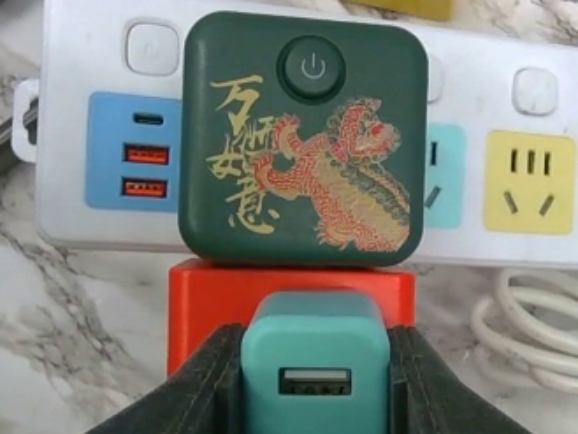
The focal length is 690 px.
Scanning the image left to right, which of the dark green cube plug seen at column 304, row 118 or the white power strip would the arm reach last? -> The white power strip.
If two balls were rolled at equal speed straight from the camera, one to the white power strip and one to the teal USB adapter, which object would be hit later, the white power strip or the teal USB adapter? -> The white power strip.
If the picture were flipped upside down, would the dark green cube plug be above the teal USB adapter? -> No.
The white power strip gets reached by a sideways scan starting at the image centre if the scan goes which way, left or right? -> Right.
